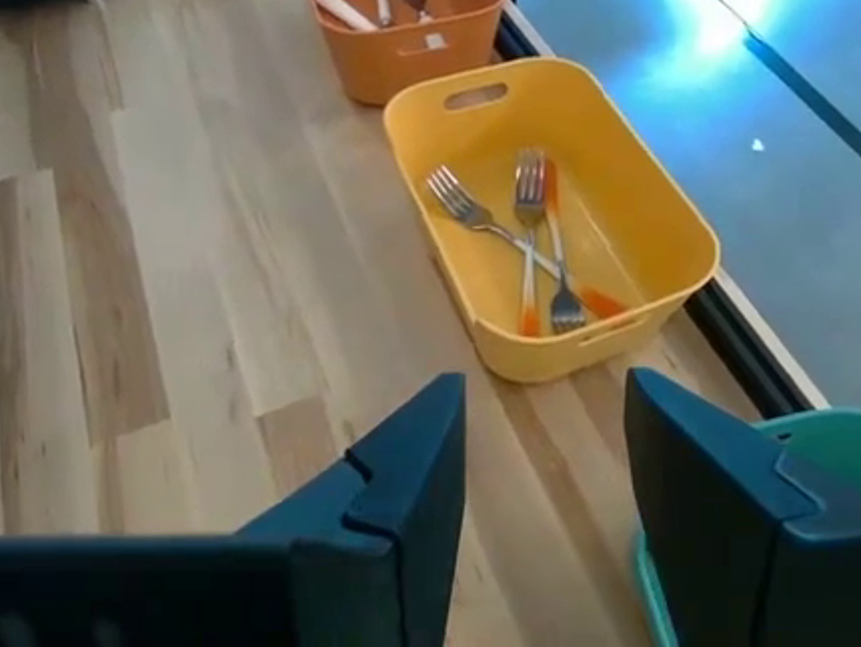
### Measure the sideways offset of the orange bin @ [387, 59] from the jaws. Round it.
About 3in left, I think.

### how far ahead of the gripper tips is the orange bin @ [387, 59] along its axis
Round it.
16in along the approach axis.

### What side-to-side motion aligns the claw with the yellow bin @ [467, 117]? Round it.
Something like 1in left.

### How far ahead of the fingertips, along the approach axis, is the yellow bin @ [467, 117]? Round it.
15in or so.

